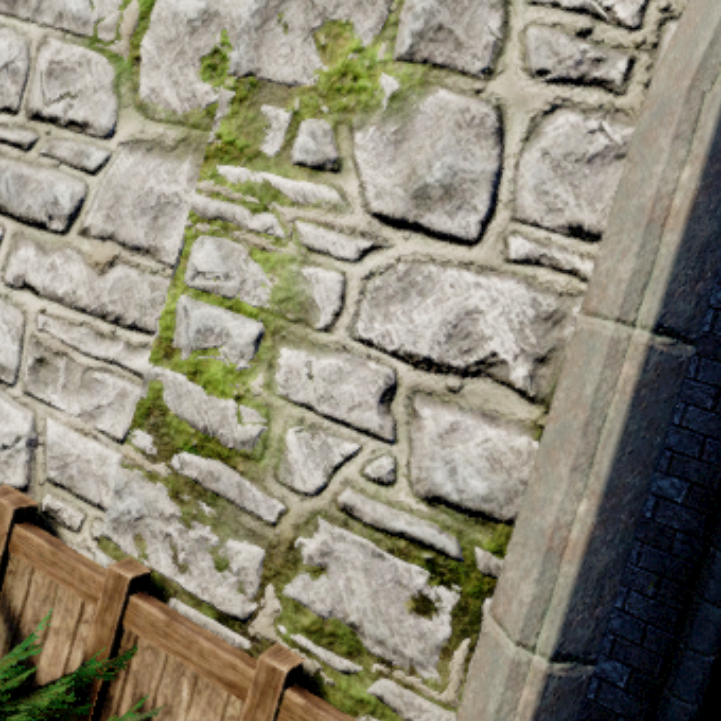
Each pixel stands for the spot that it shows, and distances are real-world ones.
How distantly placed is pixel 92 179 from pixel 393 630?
3134mm

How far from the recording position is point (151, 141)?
4025 millimetres

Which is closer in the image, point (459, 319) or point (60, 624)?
point (459, 319)

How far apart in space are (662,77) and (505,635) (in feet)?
7.76

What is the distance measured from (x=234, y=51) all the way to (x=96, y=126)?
1088 mm

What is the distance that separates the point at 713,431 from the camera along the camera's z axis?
485 cm

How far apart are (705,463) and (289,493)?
320 centimetres

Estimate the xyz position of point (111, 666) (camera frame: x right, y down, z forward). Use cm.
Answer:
(-125, 154, 371)

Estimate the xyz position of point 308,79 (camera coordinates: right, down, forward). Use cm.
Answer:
(-26, -148, 349)

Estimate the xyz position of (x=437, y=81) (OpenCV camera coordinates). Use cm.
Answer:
(38, -135, 315)

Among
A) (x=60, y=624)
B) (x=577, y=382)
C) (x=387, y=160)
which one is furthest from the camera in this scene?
(x=60, y=624)

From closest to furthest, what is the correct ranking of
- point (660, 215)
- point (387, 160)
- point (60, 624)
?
point (660, 215)
point (387, 160)
point (60, 624)

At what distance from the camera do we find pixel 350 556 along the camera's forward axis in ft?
11.1

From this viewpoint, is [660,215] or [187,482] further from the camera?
[187,482]

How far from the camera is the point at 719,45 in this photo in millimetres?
2382

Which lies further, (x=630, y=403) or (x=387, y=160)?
(x=387, y=160)

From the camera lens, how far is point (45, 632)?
13.5 ft

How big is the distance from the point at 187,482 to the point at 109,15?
2882 mm

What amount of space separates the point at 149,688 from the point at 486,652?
1.87m

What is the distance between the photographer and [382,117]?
329cm

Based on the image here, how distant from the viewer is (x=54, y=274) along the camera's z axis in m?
4.38

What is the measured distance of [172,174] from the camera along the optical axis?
3.95 meters

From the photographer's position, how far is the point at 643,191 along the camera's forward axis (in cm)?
255
